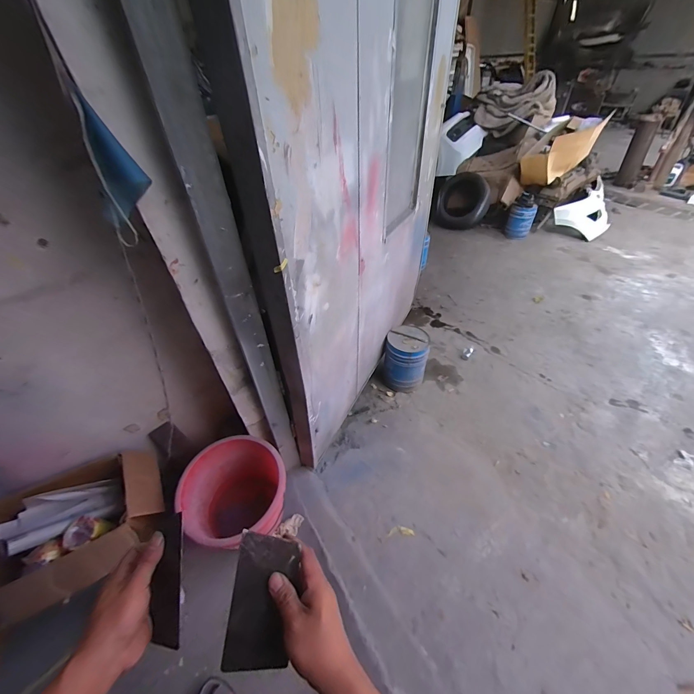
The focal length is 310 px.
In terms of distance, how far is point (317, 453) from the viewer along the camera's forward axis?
1428mm

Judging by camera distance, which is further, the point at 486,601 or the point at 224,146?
the point at 486,601

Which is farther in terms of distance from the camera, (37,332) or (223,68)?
(37,332)

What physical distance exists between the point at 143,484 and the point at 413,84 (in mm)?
1831

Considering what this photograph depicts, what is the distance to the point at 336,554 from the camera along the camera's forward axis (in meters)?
1.208

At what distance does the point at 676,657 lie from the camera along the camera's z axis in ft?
3.677

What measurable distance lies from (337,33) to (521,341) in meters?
2.284

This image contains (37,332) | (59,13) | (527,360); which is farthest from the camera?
(527,360)

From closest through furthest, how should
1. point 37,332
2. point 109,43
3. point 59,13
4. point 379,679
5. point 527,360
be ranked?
point 59,13 < point 109,43 < point 37,332 < point 379,679 < point 527,360

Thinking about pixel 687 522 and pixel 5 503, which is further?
pixel 687 522

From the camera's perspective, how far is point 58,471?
109.7 cm

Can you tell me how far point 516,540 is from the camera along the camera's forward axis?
128.7cm

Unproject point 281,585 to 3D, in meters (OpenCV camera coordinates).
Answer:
(-0.077, 0.280, 0.364)

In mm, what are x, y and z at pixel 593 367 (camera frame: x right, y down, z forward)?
(1710, 141, 2148)

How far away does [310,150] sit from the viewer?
72.6 cm

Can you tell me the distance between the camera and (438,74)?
4.441 ft

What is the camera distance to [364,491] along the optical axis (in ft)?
4.784

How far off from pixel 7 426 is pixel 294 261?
1.012 meters

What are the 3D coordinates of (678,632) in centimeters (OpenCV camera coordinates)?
(124.7, 107.6, 116.7)

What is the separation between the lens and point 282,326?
873 mm

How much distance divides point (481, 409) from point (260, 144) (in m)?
1.830

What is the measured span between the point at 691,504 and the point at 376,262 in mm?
1897

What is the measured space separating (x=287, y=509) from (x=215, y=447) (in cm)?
42.5
